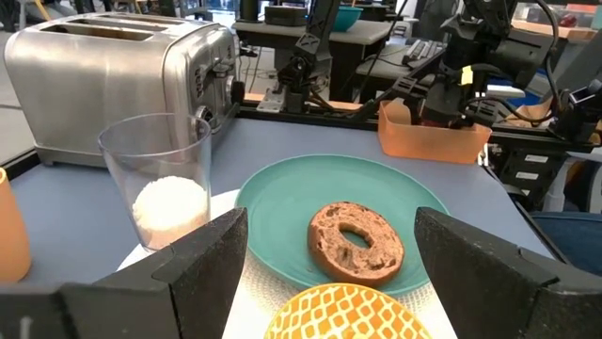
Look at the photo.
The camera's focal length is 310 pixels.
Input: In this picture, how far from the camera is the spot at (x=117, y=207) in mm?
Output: 388 mm
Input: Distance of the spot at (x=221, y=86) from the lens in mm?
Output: 529 mm
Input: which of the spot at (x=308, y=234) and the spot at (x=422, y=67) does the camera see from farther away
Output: the spot at (x=422, y=67)
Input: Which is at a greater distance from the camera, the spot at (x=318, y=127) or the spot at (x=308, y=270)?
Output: the spot at (x=318, y=127)
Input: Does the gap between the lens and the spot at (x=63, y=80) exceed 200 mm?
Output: yes
